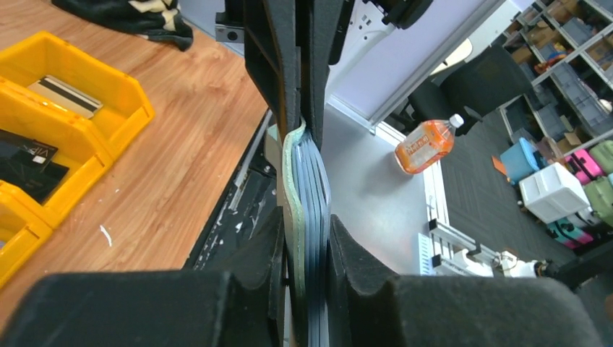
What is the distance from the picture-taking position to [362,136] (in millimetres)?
897

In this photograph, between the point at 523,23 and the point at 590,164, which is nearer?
the point at 590,164

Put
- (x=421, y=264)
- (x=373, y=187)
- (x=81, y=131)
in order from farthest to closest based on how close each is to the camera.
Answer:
(x=373, y=187) → (x=421, y=264) → (x=81, y=131)

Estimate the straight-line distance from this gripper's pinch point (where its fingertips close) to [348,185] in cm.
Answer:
60.7

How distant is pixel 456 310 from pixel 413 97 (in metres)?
2.493

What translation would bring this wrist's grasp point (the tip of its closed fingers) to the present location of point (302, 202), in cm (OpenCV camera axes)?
(-0.3, -1.0, -4.0)

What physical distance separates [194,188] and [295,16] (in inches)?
17.47

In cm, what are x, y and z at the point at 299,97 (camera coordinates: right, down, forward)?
(-0.6, -3.6, 14.1)

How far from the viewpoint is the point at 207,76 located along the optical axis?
691 mm

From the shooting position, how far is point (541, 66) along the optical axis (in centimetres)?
460.1

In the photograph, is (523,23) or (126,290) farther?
(523,23)

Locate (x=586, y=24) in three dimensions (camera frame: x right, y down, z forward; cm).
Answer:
(392.5, -217.9, 441.6)

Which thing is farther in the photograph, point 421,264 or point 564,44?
point 564,44

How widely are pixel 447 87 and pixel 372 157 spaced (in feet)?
7.063

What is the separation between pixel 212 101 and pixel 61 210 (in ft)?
1.174

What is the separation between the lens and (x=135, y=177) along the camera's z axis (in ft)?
1.598

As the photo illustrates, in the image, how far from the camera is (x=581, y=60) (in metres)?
4.199

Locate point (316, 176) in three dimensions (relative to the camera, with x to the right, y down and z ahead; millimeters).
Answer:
(2, 0, 120)

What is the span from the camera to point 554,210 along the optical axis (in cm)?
308.1

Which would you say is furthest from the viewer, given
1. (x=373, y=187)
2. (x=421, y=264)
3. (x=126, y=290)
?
(x=373, y=187)

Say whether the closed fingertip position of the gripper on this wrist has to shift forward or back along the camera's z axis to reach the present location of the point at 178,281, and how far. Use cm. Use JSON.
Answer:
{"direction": "back", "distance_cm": 11.6}

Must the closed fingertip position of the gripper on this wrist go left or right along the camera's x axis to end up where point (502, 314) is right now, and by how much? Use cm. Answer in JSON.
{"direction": "right", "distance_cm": 2.0}

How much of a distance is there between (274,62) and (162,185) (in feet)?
1.381

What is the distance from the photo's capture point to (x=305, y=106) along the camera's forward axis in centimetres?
14.3

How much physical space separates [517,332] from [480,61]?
3001mm

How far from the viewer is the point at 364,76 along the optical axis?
860 mm

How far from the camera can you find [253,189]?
1.957ft
